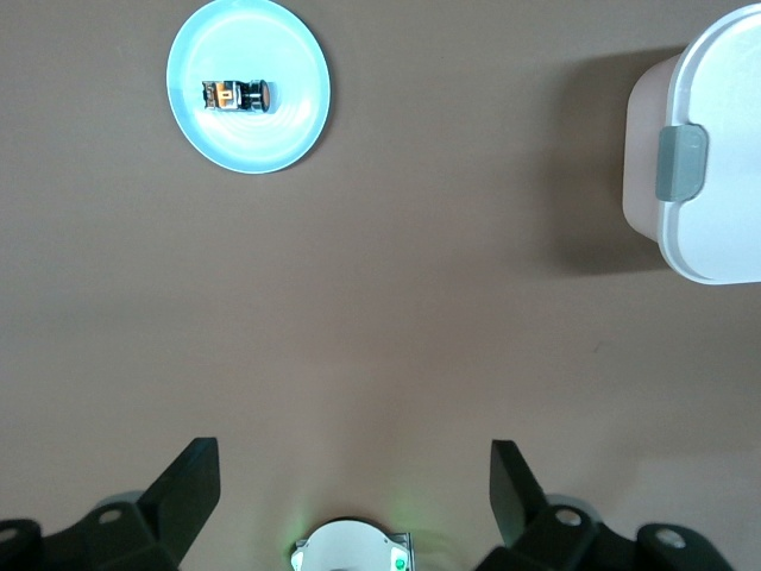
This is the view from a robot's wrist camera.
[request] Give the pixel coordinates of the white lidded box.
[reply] (715,179)
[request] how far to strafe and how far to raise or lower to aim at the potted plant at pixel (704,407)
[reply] potted plant not found
